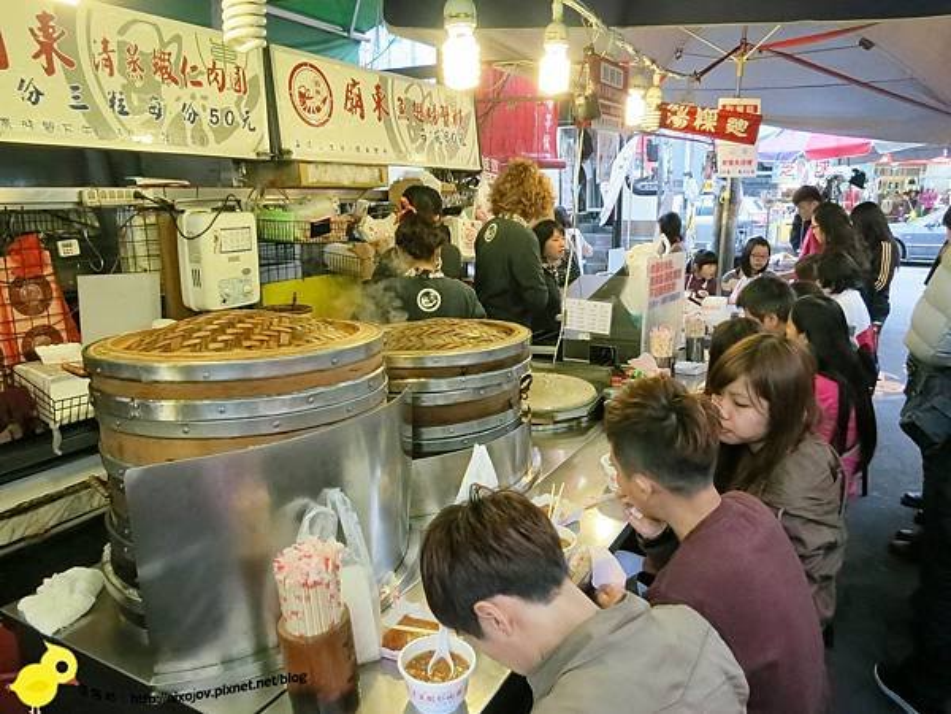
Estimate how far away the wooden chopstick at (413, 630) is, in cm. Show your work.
Edges: (389, 627), (436, 632)
True span across the view ≈ 9.2 cm
Apparent span = √((436 − 389)² + (632 − 627)²) = 47 px
Focal length ≈ 680 px
Distance = focal length × true span ÷ apparent span = 680 × 9.2 ÷ 47 = 133.1 cm
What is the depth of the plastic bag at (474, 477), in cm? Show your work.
Edges: (484, 444), (463, 501)
True span across the view ≈ 15.3 cm
Apparent span = √((484 − 463)² + (501 − 444)²) = 61 px
Distance = focal length × true span ÷ apparent span = 680 × 15.3 ÷ 61 = 170.6 cm
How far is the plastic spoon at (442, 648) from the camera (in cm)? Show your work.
Edges: (446, 628), (451, 672)
True span across the view ≈ 8.0 cm
Apparent span = √((451 − 446)² + (672 − 628)²) = 44 px
Distance = focal length × true span ÷ apparent span = 680 × 8.0 ÷ 44 = 123.6 cm
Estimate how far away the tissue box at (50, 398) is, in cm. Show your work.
Edges: (15, 380), (89, 380)
True span across the view ≈ 23.6 cm
Apparent span = 89 − 15 = 74 px
Distance = focal length × true span ÷ apparent span = 680 × 23.6 ÷ 74 = 216.9 cm
